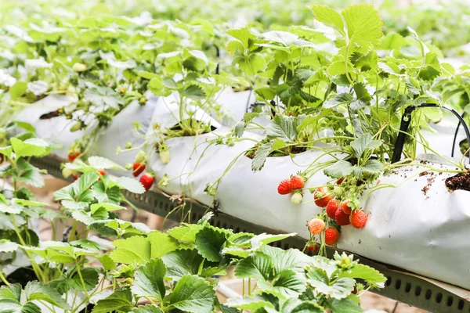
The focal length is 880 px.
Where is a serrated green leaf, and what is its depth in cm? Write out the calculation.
Location: (363, 25)
Edges: (353, 5), (373, 45)
Size in pixels = √((373 - 353)² + (45 - 5)²) = 45 px
Real size ≈ 8.0 cm
Depth = focal length × real size / size in pixels = 880 × 8.0 / 45 = 156.4 cm
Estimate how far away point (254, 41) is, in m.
1.894
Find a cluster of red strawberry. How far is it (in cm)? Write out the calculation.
Location: (330, 208)
Edges: (282, 181), (360, 228)
Size in pixels = √((360 - 282)² + (228 - 181)²) = 91 px
Real size ≈ 17.0 cm
Depth = focal length × real size / size in pixels = 880 × 17.0 / 91 = 164.4 cm
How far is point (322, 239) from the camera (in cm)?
165.9
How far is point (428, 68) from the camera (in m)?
1.657
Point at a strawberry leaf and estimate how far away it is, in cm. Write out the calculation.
Location: (150, 280)
Edges: (145, 296), (157, 259)
Size in pixels = √((157 - 145)² + (296 - 259)²) = 39 px
Real size ≈ 6.3 cm
Depth = focal length × real size / size in pixels = 880 × 6.3 / 39 = 142.2 cm
